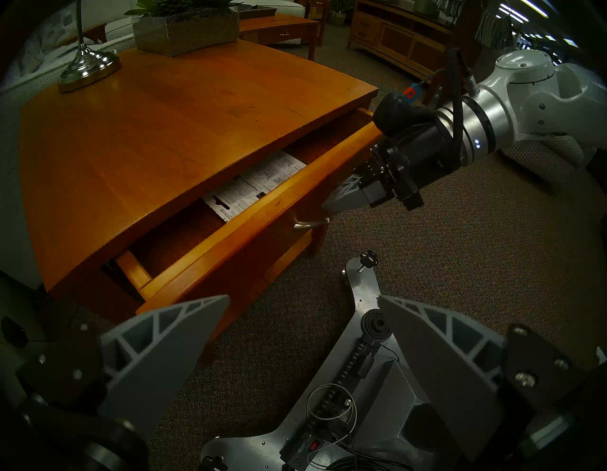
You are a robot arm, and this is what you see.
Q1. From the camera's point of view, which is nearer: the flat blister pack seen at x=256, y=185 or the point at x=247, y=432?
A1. The flat blister pack seen at x=256, y=185 is nearer.

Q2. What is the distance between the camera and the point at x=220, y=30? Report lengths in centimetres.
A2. It's 46.0 cm away.

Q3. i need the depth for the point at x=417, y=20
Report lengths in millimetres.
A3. I'd estimate 1787 mm.

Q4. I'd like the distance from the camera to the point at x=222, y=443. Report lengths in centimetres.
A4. It's 45.9 cm away.

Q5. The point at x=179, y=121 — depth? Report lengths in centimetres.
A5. 27.1 cm, roughly.

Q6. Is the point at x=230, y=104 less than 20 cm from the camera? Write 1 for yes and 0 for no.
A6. 0

